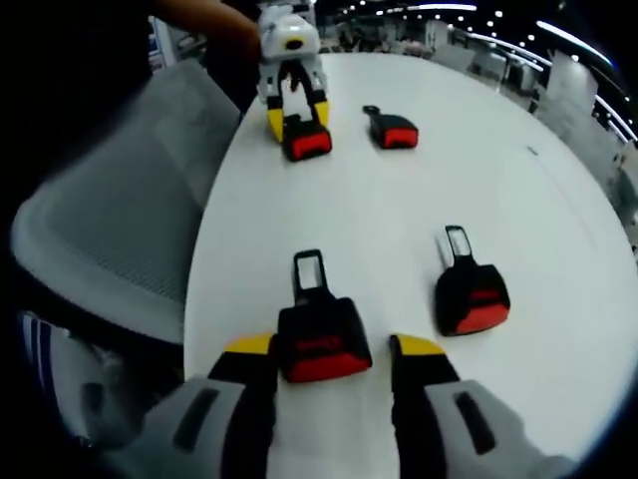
Question: Distance of the point at [196, 93] from the lens?
(A) 15.0 cm
(B) 38.5 cm
(C) 24.1 cm
Answer: C

Question: Between the point at [416, 355] and the point at [205, 283], how far is it?
(A) 15.8 cm
(B) 31.7 cm
Answer: A

Question: what is distance of the point at [400, 156] to the camera
(A) 22.5 cm
(B) 15.8 cm
Answer: A

Question: which of the point at [321, 254] and the point at [396, 187] does the camera see from farther away
(A) the point at [396, 187]
(B) the point at [321, 254]
Answer: A

Question: Estimate, in the real 3D scene, the distance from the point at [400, 156] to the point at [178, 115].
(A) 12.2 cm
(B) 19.6 cm
(C) 7.6 cm
(D) 31.3 cm
Answer: D

Question: How much larger is the depth of the point at [178, 115] than that of the point at [205, 283]?
(A) 5.4 cm
(B) 3.2 cm
Answer: A

